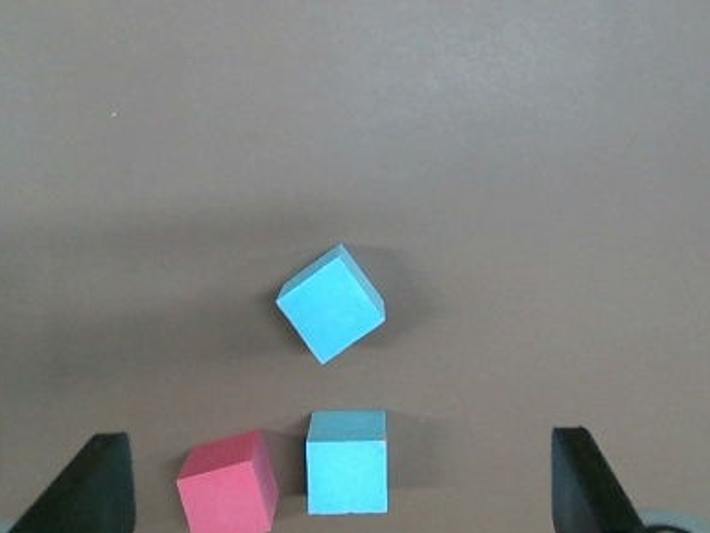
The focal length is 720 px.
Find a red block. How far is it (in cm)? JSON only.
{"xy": [225, 480], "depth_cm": 54.2}
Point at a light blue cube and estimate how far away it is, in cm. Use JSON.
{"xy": [327, 301], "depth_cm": 53.3}
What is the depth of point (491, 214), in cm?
59.0
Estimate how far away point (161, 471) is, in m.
0.60
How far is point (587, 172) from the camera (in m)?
0.59
